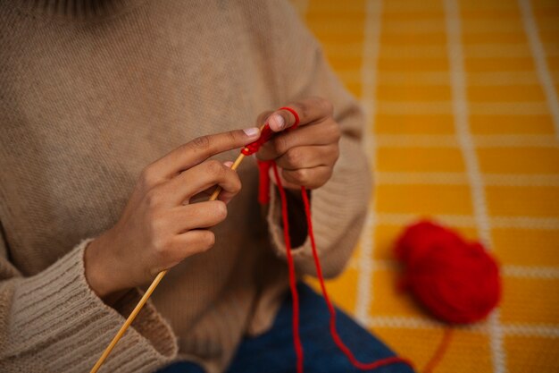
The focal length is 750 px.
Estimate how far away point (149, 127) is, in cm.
51.2
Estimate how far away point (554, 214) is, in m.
0.783
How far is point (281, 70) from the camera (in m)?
0.568
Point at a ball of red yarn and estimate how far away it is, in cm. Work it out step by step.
Location: (448, 273)
Endpoints: (403, 233), (490, 310)
Span in the image = sqrt((490 - 403)^2 + (310 - 233)^2) = 116 px
Real span: about 11.0 cm
Depth = focal length * real span / span in the image = 750 * 11.0 / 116 = 71.1 cm
